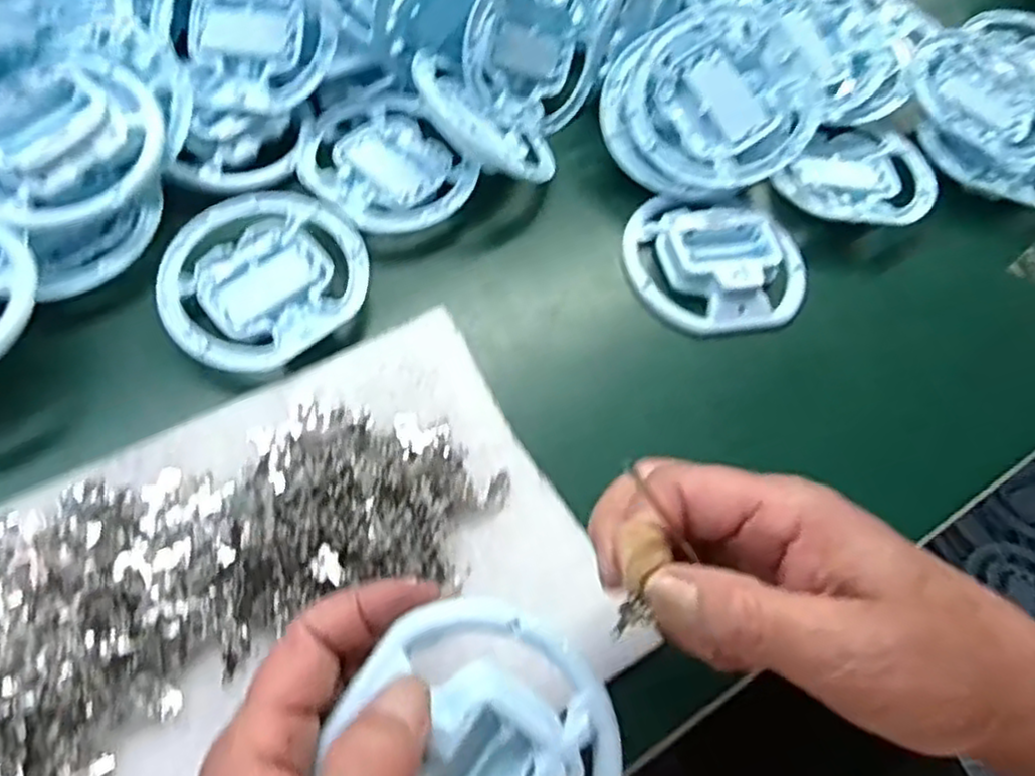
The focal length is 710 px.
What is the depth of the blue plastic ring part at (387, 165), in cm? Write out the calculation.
Endpoints: (333, 106), (439, 225)
True size ≈ 9.6 cm
Size in the image = √((439 − 333)² + (225 − 106)²) = 159 px
Distance from the camera = focal length × true size ÷ size in the image = 710 × 9.6 ÷ 159 = 42.9 cm
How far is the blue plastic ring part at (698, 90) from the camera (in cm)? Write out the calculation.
Endpoints: (599, 102), (823, 102)
True size ≈ 13.4 cm
Size in the image = 823 − 599 = 224 px
Distance from the camera = focal length × true size ÷ size in the image = 710 × 13.4 ÷ 224 = 42.5 cm
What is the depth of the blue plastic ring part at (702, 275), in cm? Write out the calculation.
Endpoints: (622, 266), (805, 266)
True size ≈ 10.7 cm
Size in the image = 805 − 622 = 183 px
Distance from the camera = focal length × true size ÷ size in the image = 710 × 10.7 ÷ 183 = 41.5 cm
